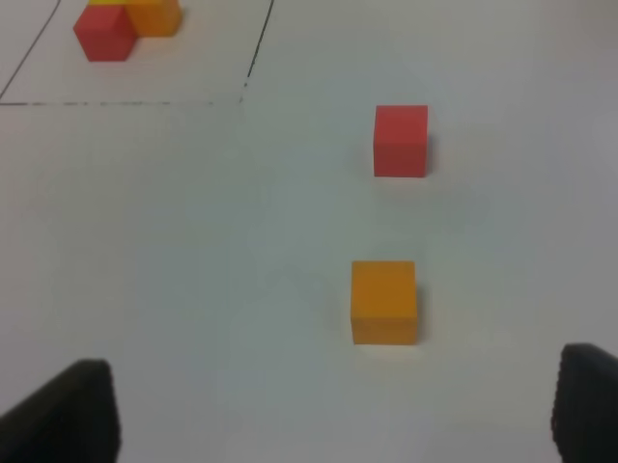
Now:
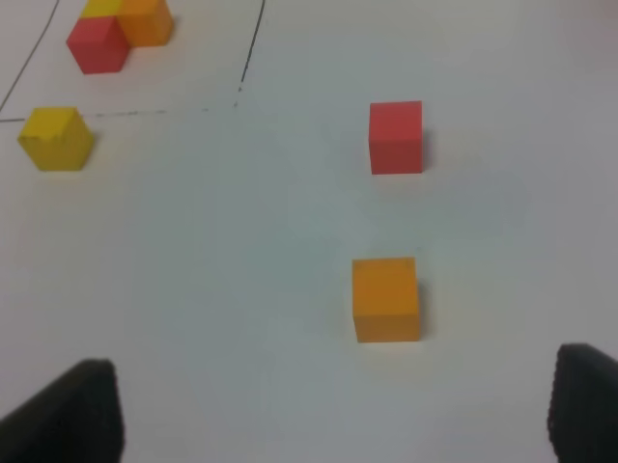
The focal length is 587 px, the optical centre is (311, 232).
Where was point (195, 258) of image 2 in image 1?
[194, 251]
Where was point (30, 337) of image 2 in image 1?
[25, 323]
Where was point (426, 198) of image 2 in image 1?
[428, 202]
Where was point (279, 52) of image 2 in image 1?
[287, 49]
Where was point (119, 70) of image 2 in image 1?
[125, 59]
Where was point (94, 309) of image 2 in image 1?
[91, 298]
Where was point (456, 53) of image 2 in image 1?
[463, 59]
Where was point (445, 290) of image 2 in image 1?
[443, 296]
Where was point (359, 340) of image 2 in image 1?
[355, 342]
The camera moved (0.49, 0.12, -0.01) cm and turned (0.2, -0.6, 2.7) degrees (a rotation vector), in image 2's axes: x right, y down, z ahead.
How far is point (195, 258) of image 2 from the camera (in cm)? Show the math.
Match in image 1: (194, 251)
Lens distortion: small
Corrected for the turn = (194, 251) rotated by (-0.2, 0.6, -2.7) degrees = (201, 258)
Disparity in x = 201 - 195 = 6 px, too small to triangulate
Depth by eye ≈ 44.2 cm
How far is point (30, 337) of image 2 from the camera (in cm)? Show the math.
Match in image 1: (25, 323)
Lens distortion: small
Corrected for the turn = (25, 323) rotated by (-0.2, 0.6, -2.7) degrees = (37, 338)
Disparity in x = 37 - 30 = 7 px, too small to triangulate
Depth by eye ≈ 41.5 cm
